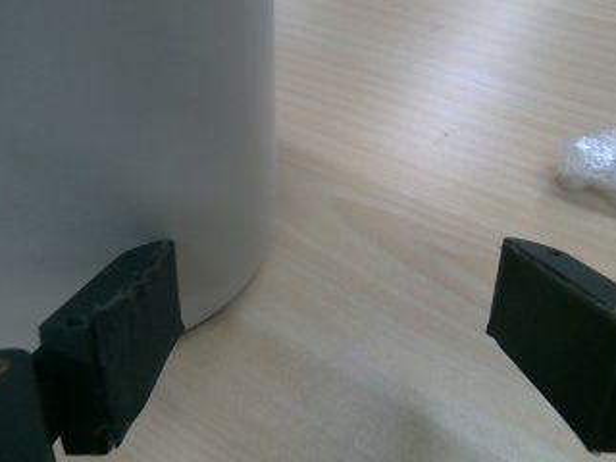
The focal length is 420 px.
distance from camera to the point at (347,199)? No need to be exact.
177 mm
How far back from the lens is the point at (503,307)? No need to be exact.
92 mm
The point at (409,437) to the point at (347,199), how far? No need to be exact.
92 mm
